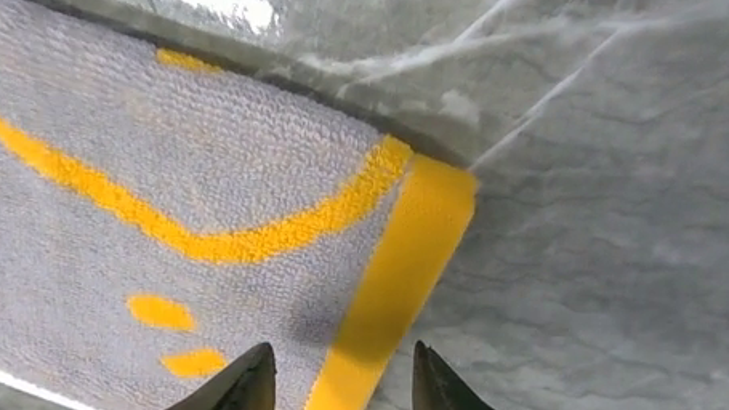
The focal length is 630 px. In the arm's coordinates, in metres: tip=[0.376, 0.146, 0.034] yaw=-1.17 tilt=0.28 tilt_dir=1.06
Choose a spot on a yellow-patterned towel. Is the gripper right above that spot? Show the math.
Yellow-patterned towel: pixel (82, 212)
Going straight down, the gripper lands at: (354, 316)
Error right in the image ≈ -0.069 m
Error up in the image ≈ 0.024 m
Image right, in the arm's axes = (cos(yaw), sin(yaw)) = (cos(-1.17), sin(-1.17)) = (0.390, -0.921)
Image up, in the arm's axes = (-sin(yaw), cos(yaw)) = (0.921, 0.390)
Move = error right × image right + error up × image up = -0.069 × (0.390, -0.921) + 0.024 × (0.921, 0.390) = (-0.005, 0.073) m
New position = tip + move = (0.376, 0.146) + (-0.005, 0.073) = (0.371, 0.219) m
Distance to move = √((-0.005)² + 0.073²) = 0.073 m
Lined up (within 0.02 m)? 0.073 ≥ 0.02, so no
